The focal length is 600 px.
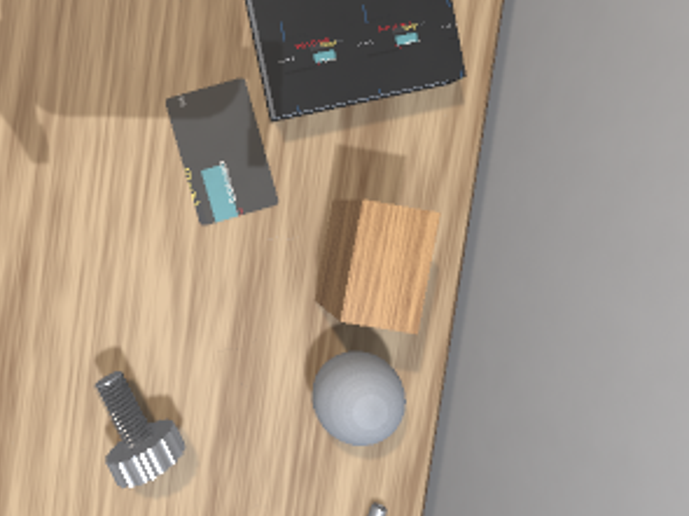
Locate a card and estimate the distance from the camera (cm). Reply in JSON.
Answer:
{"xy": [223, 150], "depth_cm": 38.2}

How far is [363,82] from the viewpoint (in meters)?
0.38

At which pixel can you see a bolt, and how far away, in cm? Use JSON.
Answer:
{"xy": [141, 440], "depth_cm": 35.5}

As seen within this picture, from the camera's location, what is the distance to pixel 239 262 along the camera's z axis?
392 millimetres

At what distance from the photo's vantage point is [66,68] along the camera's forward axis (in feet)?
1.15

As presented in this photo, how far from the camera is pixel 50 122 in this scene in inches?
13.86

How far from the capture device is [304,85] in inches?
14.42

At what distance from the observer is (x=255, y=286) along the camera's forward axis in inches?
15.60

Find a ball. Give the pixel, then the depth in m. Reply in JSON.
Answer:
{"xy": [358, 398], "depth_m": 0.363}

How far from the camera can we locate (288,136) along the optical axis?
393 millimetres

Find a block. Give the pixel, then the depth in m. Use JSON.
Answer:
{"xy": [377, 265], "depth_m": 0.343}
